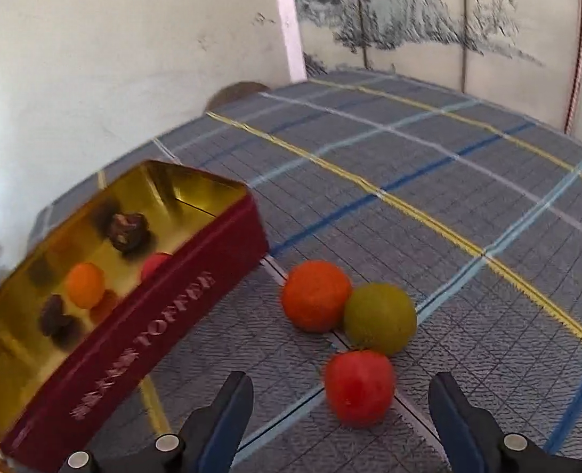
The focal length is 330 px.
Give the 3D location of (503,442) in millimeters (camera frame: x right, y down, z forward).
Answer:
(54, 51, 58)

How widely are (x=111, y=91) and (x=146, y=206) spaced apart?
143.2 cm

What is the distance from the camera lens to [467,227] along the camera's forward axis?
0.215 meters

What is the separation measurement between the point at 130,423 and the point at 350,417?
0.419 feet

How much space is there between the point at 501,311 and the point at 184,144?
457 mm

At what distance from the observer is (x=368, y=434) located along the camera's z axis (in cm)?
12.4

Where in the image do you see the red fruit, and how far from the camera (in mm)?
[359,386], 119 mm

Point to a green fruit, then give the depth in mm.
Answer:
[379, 317], 141 mm

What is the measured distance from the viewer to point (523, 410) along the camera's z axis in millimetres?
110

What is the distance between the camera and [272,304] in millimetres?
196

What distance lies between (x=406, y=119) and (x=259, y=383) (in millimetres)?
366

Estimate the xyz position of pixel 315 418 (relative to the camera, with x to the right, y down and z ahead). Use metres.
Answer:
(0.010, 0.084, 0.136)

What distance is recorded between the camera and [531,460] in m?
0.049

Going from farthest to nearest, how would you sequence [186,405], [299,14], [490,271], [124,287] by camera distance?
[299,14] > [124,287] > [490,271] > [186,405]

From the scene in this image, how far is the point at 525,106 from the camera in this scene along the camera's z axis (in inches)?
26.68

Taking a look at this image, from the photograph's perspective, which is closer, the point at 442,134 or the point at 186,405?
the point at 186,405

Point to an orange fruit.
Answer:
[315,301]

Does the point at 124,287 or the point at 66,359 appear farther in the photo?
the point at 124,287

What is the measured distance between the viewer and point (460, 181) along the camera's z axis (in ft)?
0.859

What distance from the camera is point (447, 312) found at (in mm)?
165
